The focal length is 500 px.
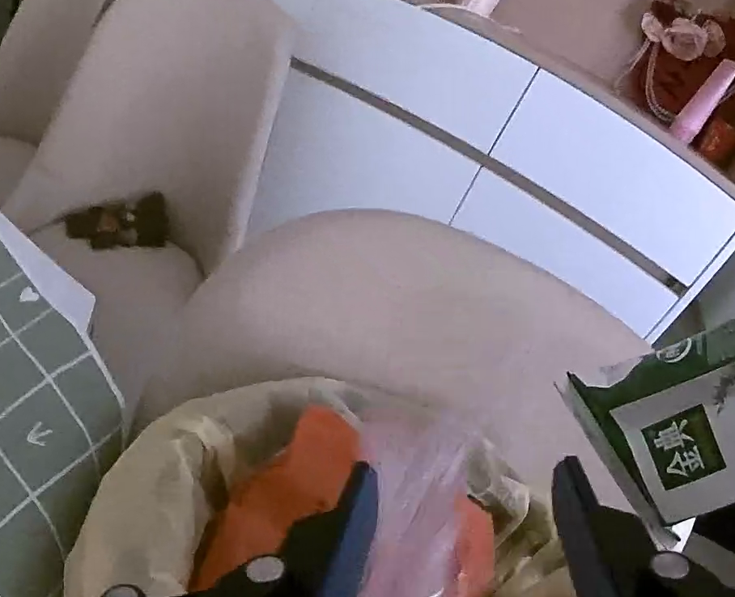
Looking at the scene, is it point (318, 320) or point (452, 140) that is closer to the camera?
point (318, 320)

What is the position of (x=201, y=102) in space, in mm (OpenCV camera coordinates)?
(-285, -326, 749)

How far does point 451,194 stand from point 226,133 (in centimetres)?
39.9

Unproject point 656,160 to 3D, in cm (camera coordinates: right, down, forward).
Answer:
(43.9, -23.1, 66.5)

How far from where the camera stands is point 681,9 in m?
0.729

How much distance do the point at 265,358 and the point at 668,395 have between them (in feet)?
0.661

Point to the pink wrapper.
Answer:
(405, 568)

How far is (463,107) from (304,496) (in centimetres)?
71.5

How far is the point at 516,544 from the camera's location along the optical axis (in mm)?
238

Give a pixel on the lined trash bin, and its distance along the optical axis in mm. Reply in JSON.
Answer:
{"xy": [144, 485], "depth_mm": 182}

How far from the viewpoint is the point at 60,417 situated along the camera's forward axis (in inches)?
8.96

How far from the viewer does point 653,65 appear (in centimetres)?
80.1

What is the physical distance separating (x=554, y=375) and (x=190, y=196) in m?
0.735

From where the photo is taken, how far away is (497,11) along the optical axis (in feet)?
2.979

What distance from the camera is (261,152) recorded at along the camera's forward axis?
765 mm

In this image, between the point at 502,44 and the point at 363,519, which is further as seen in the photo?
the point at 502,44

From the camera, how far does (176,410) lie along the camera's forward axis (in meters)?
0.235

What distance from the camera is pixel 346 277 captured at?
26.9cm

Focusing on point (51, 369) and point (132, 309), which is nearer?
point (51, 369)
